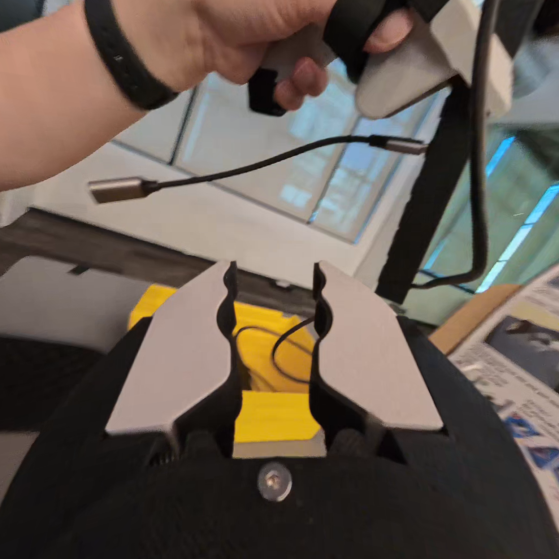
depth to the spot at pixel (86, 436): 0.06 m
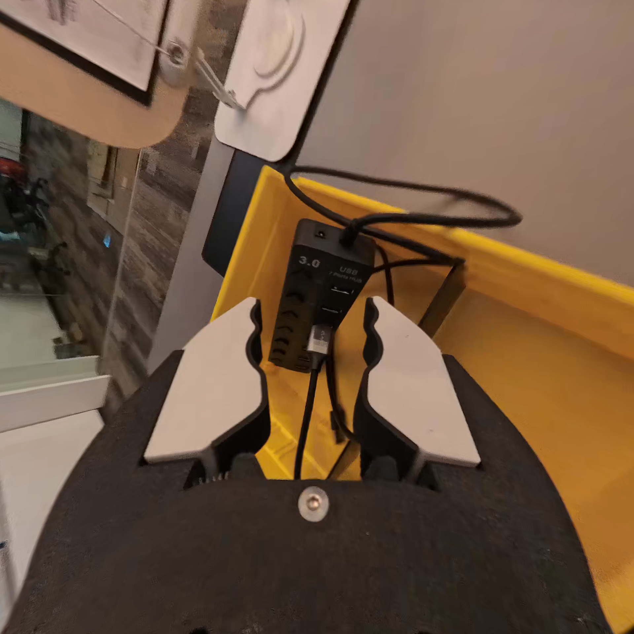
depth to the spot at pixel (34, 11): 0.16 m
